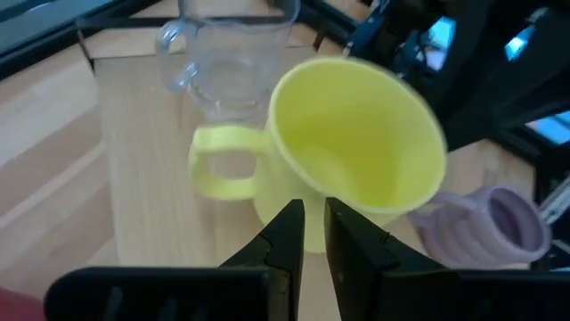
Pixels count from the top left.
With respect to the gripper tips, the lateral displacement of the lime-yellow mug at (x=349, y=145) is 29 mm to the right.
Measured along the approach axis, the fingertips are short of the handle at (x=226, y=138) by 32 mm.
In the gripper's forward direction, the gap from the tips to the lime-yellow mug at (x=349, y=145) measures 82 mm.
I need to move sideways to line up with the handle at (x=226, y=138), and the move is 38 mm to the left.
